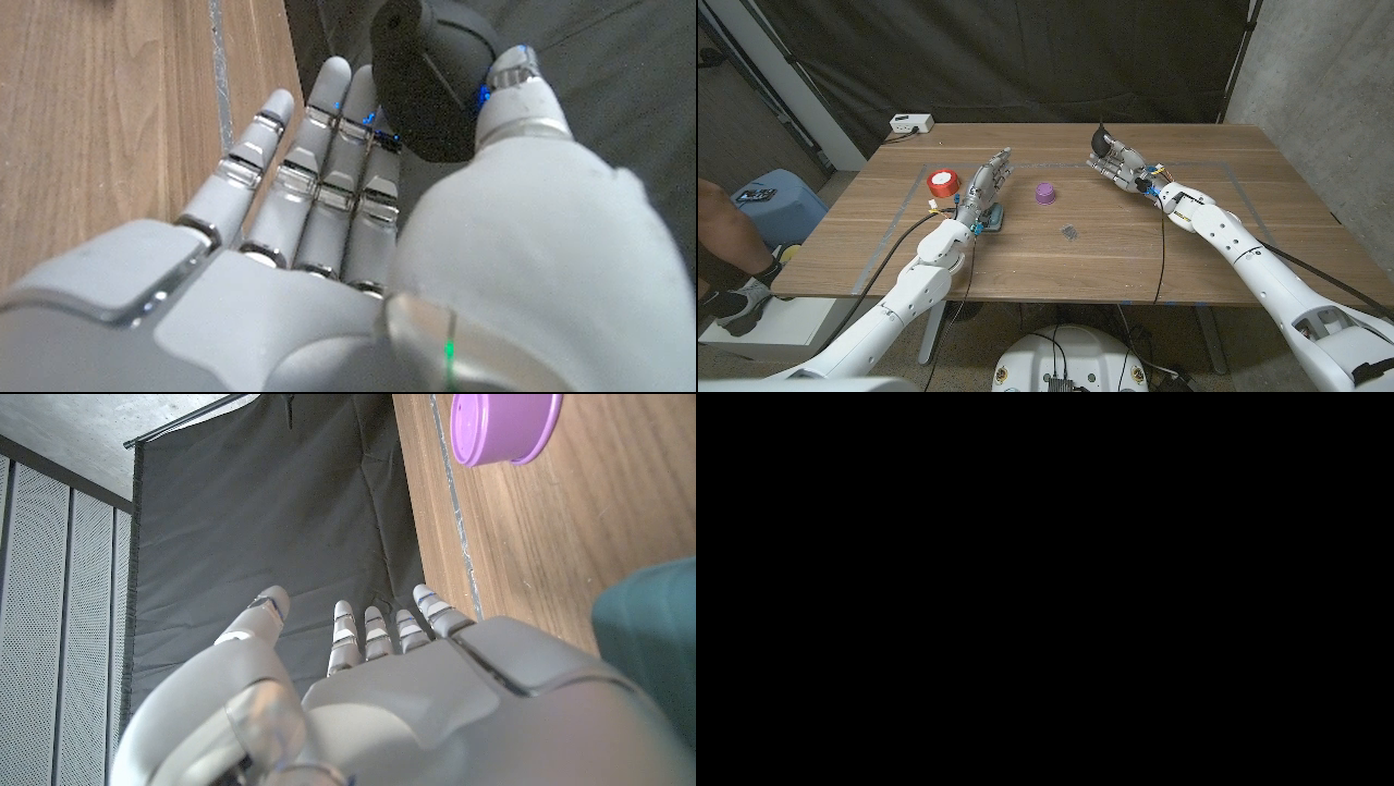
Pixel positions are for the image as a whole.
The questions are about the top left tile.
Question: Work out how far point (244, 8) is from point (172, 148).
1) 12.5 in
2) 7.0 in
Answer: 1) 12.5 in

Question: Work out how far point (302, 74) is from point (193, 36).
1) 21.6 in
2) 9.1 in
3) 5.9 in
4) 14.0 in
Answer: 4) 14.0 in

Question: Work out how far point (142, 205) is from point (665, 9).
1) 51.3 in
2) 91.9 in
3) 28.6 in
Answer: 3) 28.6 in

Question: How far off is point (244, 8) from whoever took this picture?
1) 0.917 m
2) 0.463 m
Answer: 2) 0.463 m

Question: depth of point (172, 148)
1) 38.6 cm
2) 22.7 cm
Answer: 2) 22.7 cm

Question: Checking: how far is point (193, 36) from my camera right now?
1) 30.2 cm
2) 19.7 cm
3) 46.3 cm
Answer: 1) 30.2 cm

